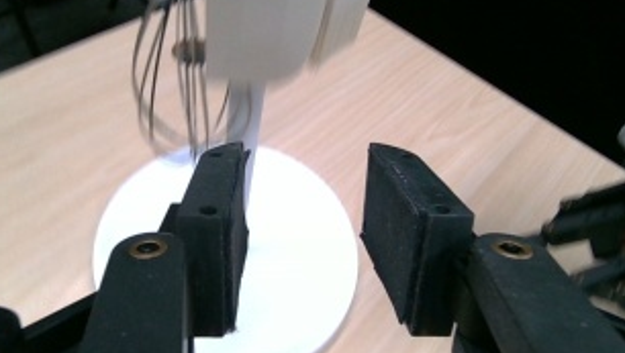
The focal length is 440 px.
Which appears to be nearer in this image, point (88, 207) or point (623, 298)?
point (623, 298)

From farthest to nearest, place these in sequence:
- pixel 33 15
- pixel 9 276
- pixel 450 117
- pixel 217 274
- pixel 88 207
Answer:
pixel 33 15 > pixel 450 117 > pixel 88 207 > pixel 9 276 > pixel 217 274

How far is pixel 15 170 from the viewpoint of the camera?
364 mm

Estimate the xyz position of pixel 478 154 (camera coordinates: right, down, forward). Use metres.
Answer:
(0.176, -0.024, 0.488)

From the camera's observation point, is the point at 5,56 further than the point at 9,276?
Yes

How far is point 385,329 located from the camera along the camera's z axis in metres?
0.35

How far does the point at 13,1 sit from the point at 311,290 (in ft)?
3.15

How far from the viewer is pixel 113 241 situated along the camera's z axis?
331 millimetres

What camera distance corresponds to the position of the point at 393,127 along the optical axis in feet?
1.60

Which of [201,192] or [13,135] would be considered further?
[13,135]

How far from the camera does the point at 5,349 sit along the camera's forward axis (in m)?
0.05

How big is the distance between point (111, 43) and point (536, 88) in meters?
0.93

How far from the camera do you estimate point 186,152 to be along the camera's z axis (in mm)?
399

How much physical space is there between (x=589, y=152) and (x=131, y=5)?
150.2 centimetres

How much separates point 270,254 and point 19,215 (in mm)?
206

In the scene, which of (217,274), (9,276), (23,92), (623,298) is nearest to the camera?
(217,274)

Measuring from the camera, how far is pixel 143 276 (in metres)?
0.07

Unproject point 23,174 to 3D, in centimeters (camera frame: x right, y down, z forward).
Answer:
(-25.0, -0.2, 36.3)

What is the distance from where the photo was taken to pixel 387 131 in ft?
1.58

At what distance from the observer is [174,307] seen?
0.194 ft

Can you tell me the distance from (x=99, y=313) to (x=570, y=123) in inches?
46.31

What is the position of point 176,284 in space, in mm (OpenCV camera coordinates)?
(-20, 16, 63)

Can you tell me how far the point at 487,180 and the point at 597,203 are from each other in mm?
156
